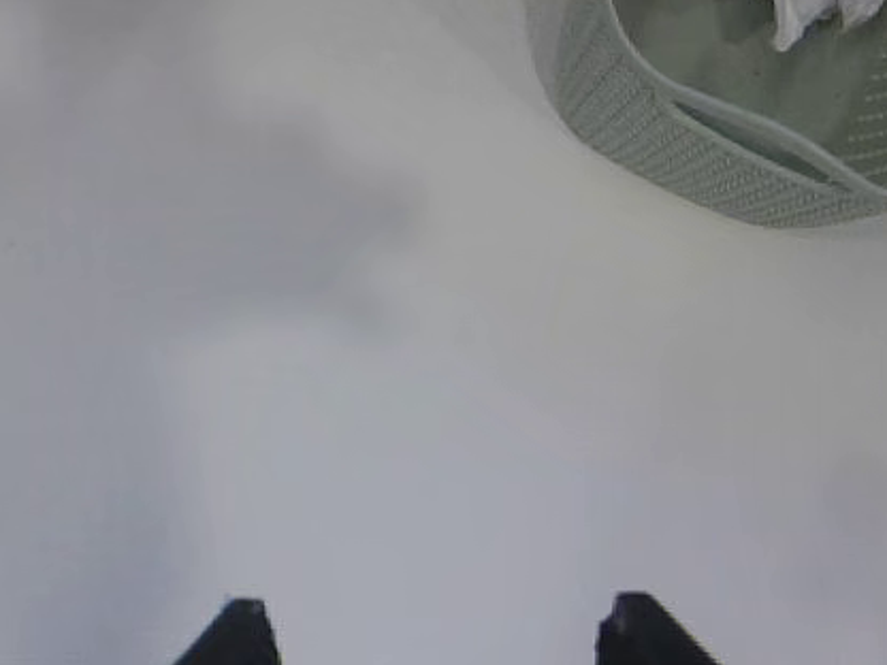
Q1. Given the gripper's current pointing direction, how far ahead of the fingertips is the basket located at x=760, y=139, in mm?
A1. 255 mm.

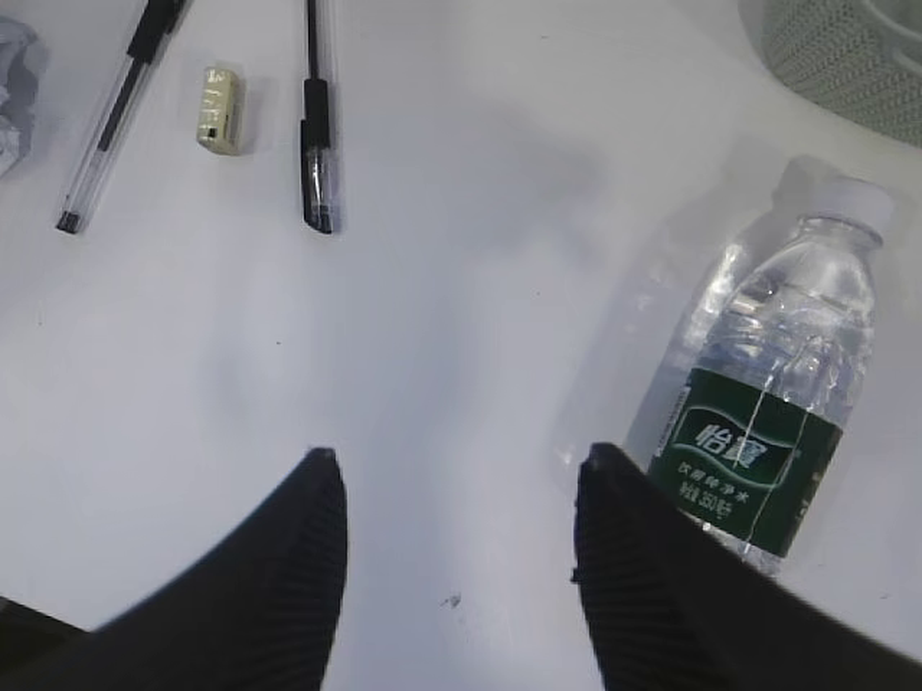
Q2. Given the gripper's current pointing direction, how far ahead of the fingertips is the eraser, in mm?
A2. 211 mm.

